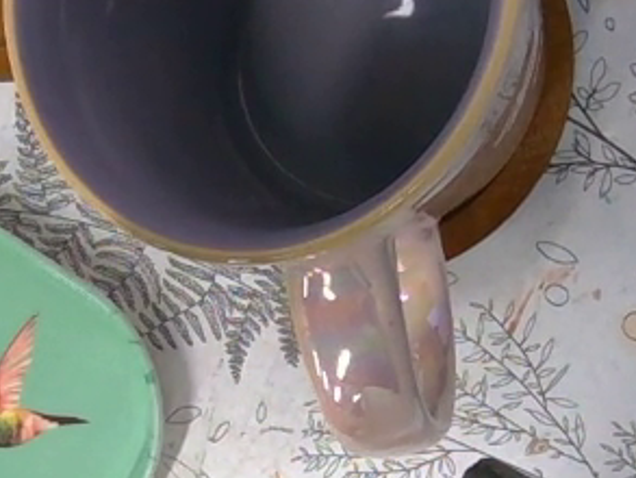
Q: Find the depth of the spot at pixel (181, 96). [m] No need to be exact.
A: about 0.23 metres
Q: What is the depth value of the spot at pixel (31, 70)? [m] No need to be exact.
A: about 0.16 metres
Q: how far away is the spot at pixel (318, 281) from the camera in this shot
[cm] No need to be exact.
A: about 16 centimetres
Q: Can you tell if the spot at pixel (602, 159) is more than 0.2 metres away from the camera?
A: yep
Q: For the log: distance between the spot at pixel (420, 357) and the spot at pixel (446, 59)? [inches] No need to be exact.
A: about 4 inches
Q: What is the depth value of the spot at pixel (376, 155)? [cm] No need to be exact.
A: about 26 centimetres
